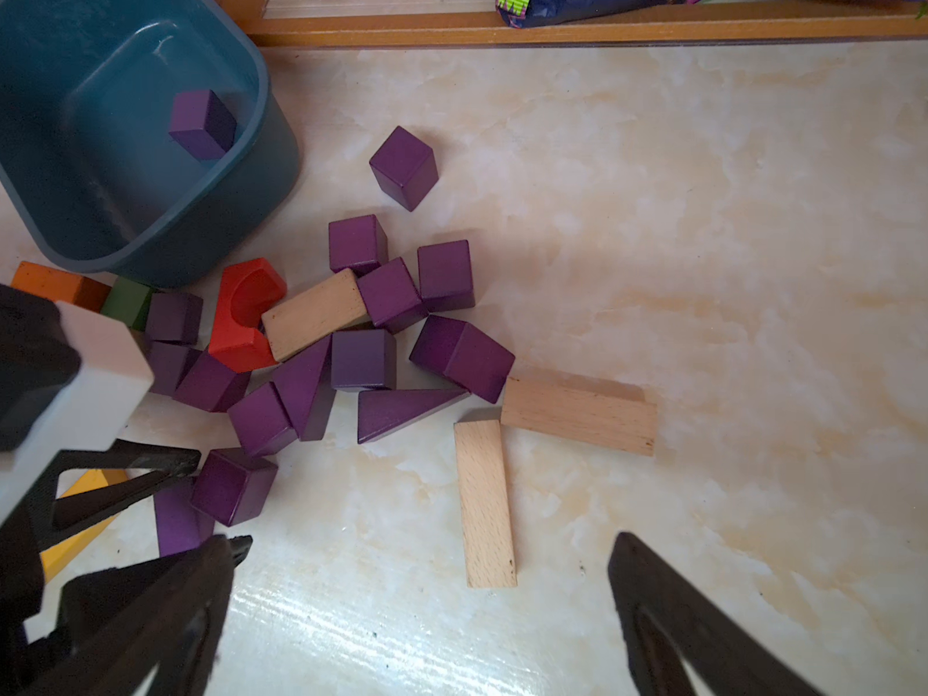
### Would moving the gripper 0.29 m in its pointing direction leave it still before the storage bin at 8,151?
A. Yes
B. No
B.

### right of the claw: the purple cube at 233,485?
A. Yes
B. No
B.

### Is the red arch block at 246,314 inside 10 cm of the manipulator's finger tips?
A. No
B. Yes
A.

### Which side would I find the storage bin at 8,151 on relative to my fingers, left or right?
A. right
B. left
B.

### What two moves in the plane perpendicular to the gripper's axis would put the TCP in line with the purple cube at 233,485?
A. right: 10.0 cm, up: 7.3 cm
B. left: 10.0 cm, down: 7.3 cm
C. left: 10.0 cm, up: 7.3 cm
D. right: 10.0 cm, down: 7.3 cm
B.

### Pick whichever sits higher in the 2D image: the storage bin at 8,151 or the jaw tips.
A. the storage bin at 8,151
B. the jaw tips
A.

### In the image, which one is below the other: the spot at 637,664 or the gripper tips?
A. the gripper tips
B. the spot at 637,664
B.

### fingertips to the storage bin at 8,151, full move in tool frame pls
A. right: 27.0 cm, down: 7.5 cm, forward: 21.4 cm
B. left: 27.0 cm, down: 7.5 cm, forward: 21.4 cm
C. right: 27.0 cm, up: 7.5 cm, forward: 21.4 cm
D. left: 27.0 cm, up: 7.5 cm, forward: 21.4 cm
D.

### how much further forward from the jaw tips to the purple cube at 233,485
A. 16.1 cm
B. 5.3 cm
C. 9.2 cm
C.

